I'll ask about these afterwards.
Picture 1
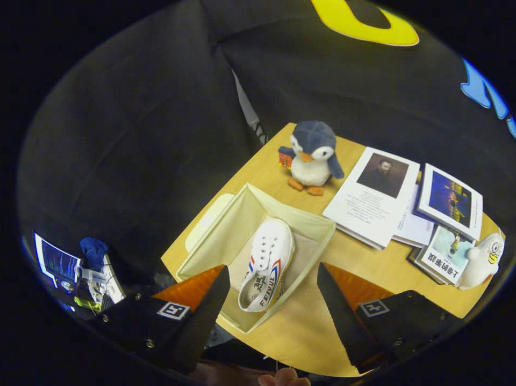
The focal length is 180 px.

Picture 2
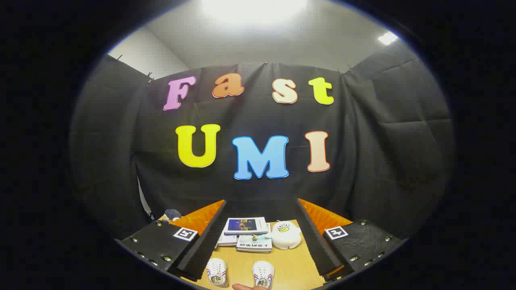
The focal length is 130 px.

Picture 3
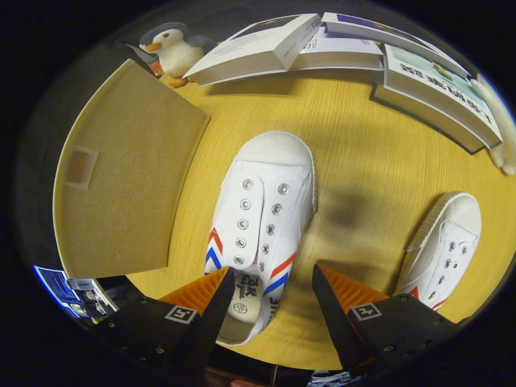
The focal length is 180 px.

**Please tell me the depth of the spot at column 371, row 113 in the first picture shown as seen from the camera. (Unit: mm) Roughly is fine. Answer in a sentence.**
The spot at column 371, row 113 in the first picture shown sits about 439 millimetres away.

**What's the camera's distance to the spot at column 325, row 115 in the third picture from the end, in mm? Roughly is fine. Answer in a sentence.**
I'd say 595 millimetres.

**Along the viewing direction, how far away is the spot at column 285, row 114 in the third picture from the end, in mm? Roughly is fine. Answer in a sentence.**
Its depth is about 756 millimetres.

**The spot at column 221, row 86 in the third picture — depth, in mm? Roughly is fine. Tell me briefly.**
Estimated at 253 millimetres.

